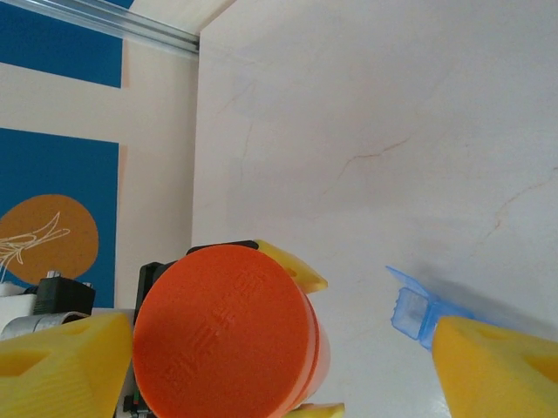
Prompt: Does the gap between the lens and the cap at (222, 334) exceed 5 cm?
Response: Yes.

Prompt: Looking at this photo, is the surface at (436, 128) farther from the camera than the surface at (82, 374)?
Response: Yes.

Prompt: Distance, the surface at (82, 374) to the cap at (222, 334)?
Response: 3.1 cm.

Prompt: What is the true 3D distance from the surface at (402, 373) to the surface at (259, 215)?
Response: 27.6 cm.

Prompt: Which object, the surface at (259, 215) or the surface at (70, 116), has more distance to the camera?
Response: The surface at (70, 116).

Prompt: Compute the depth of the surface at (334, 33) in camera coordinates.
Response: 39.5 cm.

